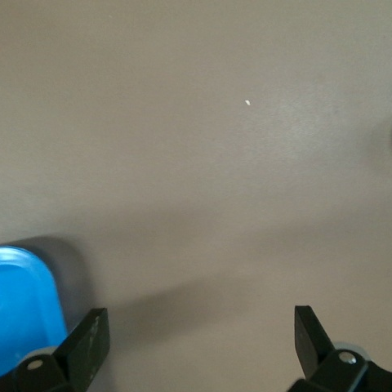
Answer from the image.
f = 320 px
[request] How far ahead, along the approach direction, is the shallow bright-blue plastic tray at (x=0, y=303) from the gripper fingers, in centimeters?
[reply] 9.9 centimeters along the approach axis.
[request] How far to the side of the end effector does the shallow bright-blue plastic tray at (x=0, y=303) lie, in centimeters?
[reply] Probably 17.7 centimeters left.
